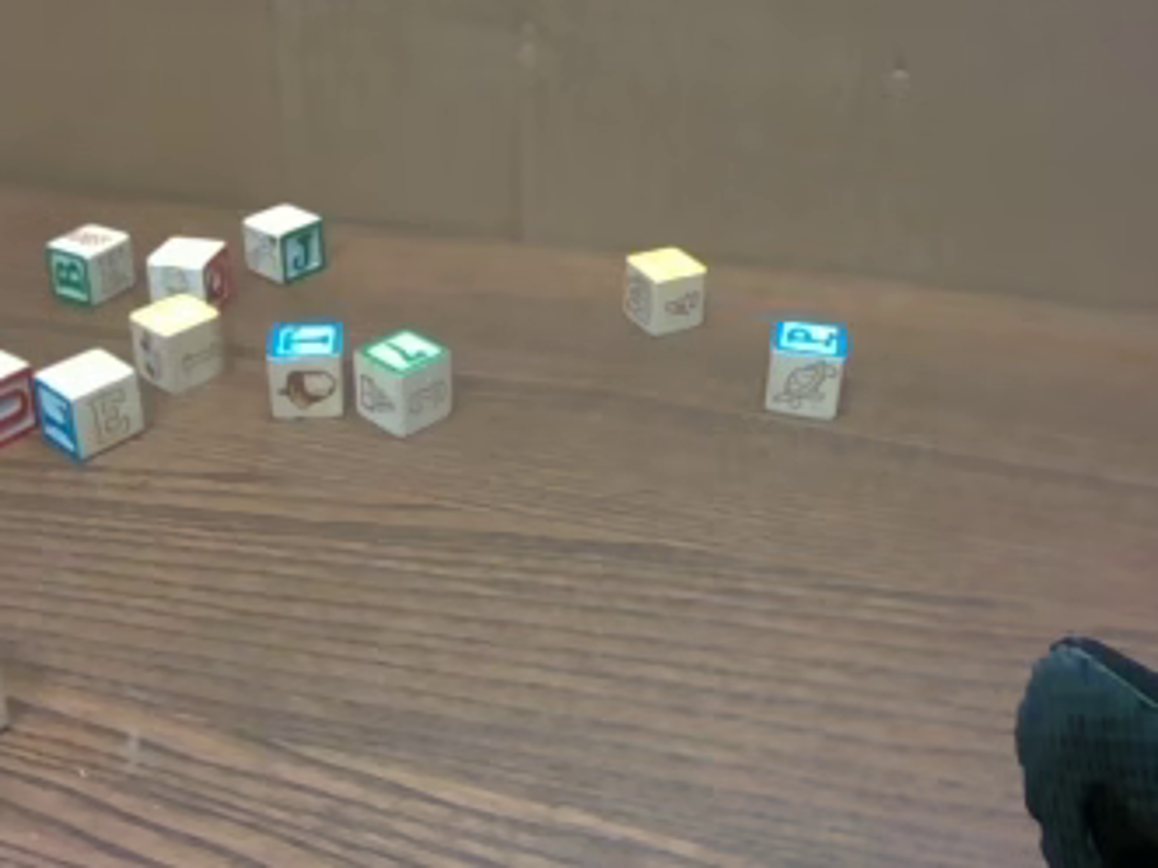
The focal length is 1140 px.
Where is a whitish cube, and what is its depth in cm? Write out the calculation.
Position in the image: (176, 327)
Edges: (174, 299), (182, 390)
Size in the image = sqrt((182 - 174)^2 + (390 - 299)^2) = 91 px
Actual size: about 4.0 cm
Depth = focal length * actual size / size in the image = 1140 * 4.0 / 91 = 50.1 cm
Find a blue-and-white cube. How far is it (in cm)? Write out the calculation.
Position in the image: (806, 344)
Edges: (801, 413), (813, 323)
Size in the image = sqrt((813 - 801)^2 + (413 - 323)^2) = 91 px
Actual size: about 3.9 cm
Depth = focal length * actual size / size in the image = 1140 * 3.9 / 91 = 48.9 cm
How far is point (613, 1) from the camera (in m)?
0.577
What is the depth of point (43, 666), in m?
0.352
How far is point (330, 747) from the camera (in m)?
0.322
